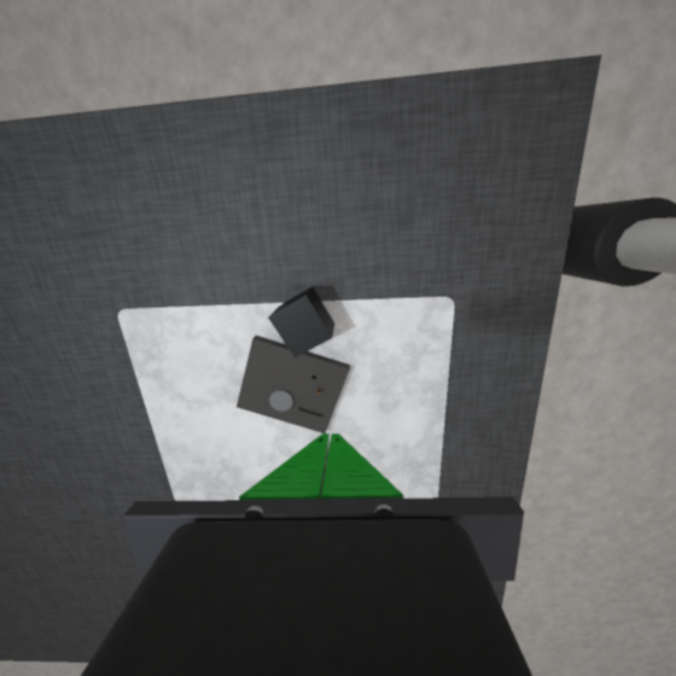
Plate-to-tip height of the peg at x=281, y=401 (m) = 0.006
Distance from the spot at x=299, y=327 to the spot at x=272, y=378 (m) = 0.105
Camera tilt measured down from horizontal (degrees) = 70
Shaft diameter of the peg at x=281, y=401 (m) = 0.031
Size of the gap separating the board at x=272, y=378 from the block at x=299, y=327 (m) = 0.011
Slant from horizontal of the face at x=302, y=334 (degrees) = 0
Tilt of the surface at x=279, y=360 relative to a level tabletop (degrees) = 0
